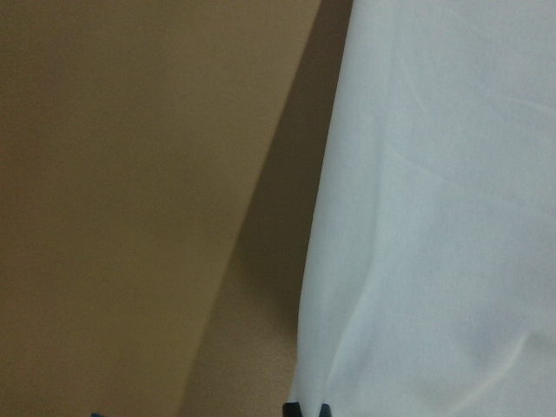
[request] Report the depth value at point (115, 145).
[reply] 0.219m.
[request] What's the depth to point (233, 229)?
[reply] 0.224m.
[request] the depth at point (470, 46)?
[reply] 0.233m.
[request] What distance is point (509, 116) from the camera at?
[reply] 0.237m.
